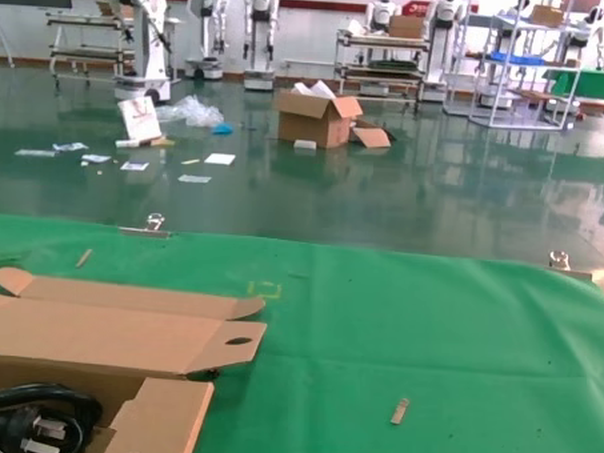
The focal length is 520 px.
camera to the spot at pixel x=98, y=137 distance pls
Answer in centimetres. I'd say 397.5 centimetres.
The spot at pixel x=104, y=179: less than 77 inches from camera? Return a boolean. false
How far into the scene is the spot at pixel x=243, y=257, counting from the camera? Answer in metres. That's 0.704 metres.
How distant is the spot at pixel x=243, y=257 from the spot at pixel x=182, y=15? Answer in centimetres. 560.5 centimetres or so.
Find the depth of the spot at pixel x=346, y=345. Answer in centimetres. Its depth is about 53.0 centimetres.
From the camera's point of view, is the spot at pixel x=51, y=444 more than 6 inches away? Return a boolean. true
